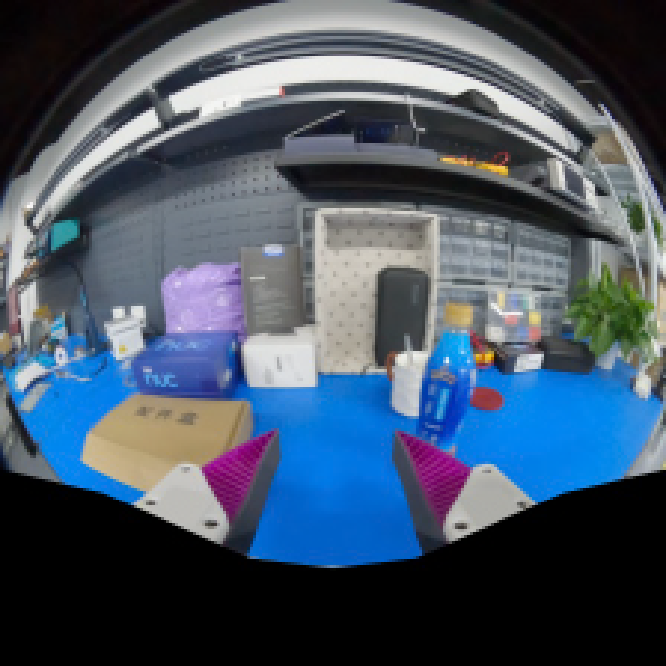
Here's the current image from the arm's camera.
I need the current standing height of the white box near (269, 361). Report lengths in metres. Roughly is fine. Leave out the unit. 0.09
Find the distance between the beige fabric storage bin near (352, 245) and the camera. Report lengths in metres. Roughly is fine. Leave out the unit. 0.56
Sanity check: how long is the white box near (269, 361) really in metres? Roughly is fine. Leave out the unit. 0.14
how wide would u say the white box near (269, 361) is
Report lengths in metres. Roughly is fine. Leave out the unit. 0.10
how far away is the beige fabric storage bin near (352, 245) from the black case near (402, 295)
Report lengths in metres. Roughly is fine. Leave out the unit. 0.16
